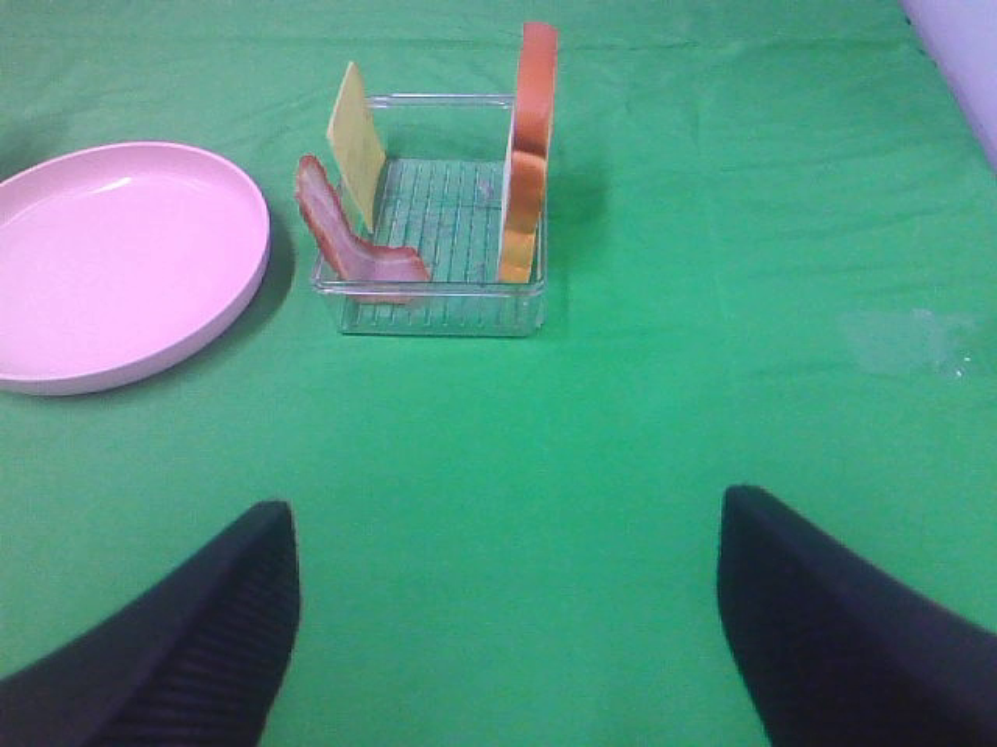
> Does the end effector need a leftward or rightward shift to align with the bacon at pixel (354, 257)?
left
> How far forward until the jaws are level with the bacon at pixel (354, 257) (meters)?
0.377
